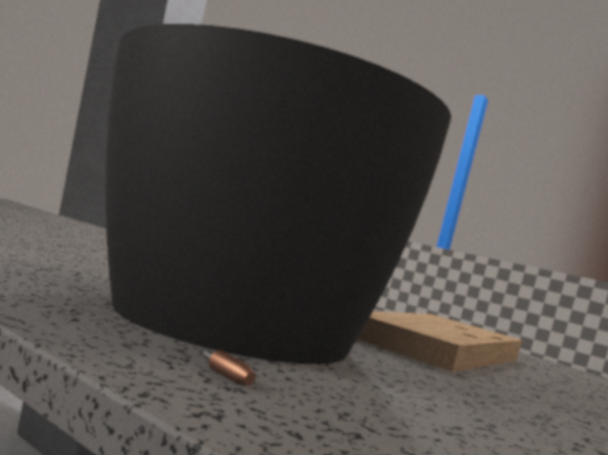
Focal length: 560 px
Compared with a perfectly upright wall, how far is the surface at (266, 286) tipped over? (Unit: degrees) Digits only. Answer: 14
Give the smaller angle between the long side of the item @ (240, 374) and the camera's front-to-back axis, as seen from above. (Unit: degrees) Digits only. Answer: 45
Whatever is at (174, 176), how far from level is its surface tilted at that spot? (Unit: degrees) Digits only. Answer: 80
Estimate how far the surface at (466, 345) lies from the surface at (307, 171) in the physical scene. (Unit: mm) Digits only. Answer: 250
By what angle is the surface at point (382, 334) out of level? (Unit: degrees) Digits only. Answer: 90
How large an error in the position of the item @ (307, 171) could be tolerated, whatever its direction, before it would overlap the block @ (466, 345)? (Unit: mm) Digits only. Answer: 32
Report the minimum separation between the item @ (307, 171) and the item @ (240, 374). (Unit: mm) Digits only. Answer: 34
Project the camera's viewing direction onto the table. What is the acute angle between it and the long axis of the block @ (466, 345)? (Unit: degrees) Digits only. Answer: 35
